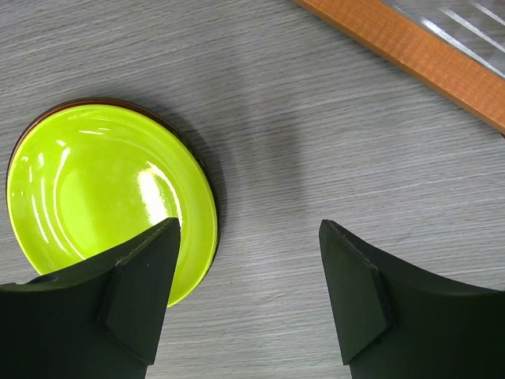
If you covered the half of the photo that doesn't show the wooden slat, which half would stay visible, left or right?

right

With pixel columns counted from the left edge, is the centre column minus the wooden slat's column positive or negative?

negative

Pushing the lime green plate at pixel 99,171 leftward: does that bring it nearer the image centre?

no

